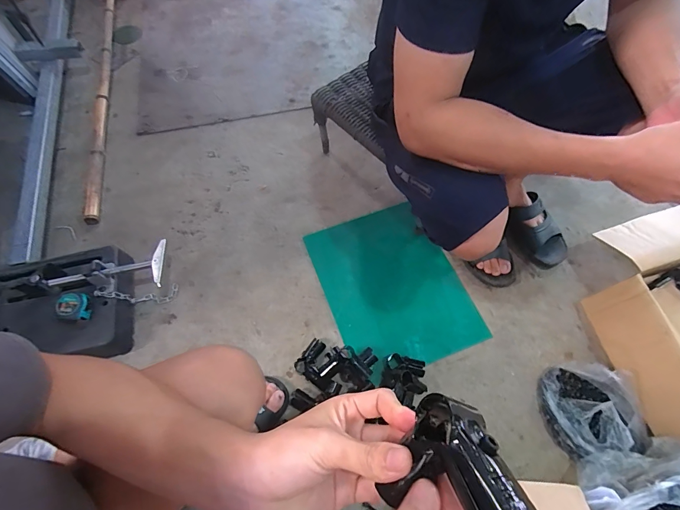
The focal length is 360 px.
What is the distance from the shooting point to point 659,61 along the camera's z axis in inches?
21.69

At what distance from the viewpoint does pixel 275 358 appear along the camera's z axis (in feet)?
2.630

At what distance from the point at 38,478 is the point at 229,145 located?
0.933 meters

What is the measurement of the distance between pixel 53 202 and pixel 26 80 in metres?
0.459

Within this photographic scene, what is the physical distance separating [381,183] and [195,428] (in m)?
0.824

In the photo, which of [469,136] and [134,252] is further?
[134,252]

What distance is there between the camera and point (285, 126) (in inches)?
43.75

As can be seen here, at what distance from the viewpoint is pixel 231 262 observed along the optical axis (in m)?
0.898

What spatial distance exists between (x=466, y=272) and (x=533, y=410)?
1.058 feet

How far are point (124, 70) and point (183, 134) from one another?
0.380 metres

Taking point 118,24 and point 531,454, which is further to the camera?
point 118,24

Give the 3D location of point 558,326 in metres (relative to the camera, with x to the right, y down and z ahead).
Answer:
(0.498, 0.164, 0.821)

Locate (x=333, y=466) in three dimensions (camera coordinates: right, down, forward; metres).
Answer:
(-0.005, 0.141, 0.240)

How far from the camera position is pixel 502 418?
0.748 metres

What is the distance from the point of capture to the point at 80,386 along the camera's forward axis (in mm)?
320

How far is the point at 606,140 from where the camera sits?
0.440 m

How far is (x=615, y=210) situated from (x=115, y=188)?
1.366 m

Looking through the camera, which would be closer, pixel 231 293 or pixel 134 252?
pixel 231 293

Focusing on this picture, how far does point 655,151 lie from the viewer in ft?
1.372

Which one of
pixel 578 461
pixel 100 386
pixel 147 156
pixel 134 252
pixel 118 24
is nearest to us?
pixel 100 386

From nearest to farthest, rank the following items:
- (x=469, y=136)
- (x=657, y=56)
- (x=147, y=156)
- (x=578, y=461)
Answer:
(x=469, y=136)
(x=657, y=56)
(x=578, y=461)
(x=147, y=156)

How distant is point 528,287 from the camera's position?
34.20 inches

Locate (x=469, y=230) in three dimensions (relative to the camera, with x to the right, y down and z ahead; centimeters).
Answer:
(17.7, -3.4, 49.3)
